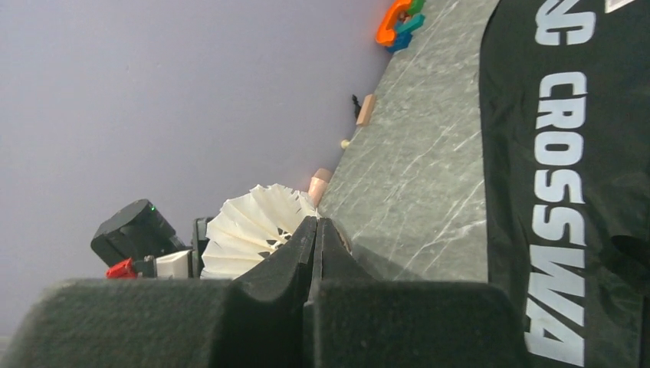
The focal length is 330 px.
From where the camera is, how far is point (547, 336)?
30.3cm

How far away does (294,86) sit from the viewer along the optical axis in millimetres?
739

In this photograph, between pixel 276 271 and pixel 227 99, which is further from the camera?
pixel 227 99

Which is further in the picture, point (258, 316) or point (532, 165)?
point (532, 165)

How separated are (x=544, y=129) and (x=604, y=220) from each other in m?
0.129

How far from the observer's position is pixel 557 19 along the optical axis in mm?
428

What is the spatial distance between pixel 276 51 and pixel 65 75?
378mm

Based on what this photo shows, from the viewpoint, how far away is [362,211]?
2.046 feet

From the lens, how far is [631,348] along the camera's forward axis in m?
0.257

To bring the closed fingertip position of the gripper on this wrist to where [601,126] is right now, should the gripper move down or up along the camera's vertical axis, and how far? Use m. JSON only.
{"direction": "up", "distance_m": 0.076}

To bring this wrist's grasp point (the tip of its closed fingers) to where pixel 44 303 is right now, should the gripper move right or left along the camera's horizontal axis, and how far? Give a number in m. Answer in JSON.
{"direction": "left", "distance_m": 0.022}

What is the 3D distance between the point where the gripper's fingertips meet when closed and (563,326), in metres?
0.284

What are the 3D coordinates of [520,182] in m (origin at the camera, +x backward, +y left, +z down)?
(-0.388, -0.222, 0.000)

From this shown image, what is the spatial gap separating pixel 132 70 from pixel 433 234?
0.591 m

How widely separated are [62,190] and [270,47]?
1.557ft

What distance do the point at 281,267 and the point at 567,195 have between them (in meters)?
0.359

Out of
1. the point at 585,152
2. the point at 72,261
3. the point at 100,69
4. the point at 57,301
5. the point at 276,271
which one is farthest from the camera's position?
the point at 72,261

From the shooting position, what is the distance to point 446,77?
22.86 inches

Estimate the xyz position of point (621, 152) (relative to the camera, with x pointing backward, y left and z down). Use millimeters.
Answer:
(-312, -275, -28)

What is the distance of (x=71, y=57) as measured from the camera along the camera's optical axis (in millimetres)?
557

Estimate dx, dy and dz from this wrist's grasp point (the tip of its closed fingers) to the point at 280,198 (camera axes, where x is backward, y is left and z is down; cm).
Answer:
(-1.8, 2.0, -1.0)

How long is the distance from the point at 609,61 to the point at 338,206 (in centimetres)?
48.2

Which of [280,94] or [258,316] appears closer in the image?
[258,316]

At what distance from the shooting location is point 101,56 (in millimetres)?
576

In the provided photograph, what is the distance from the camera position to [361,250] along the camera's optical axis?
58.2 centimetres

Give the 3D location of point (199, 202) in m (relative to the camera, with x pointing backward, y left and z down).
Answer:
(-0.699, 0.276, 0.043)

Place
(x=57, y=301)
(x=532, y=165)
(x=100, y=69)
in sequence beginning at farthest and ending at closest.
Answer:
(x=100, y=69)
(x=532, y=165)
(x=57, y=301)
